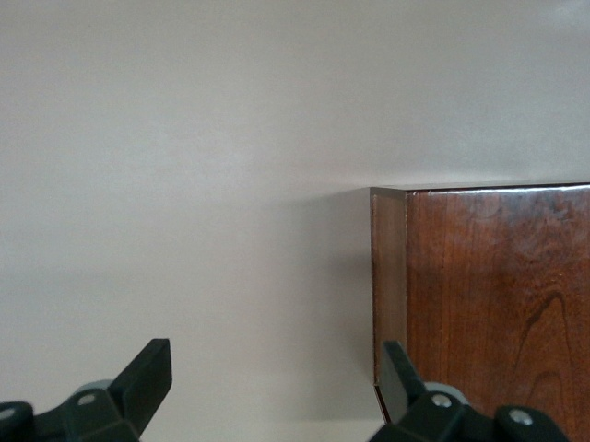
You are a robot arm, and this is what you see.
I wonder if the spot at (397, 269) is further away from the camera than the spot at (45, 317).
no
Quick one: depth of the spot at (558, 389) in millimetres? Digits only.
388
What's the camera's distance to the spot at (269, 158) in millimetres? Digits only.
576
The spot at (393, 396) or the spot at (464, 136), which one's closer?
spot at (393, 396)
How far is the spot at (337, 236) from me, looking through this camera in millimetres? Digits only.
588
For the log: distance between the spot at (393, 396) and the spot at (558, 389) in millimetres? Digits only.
378
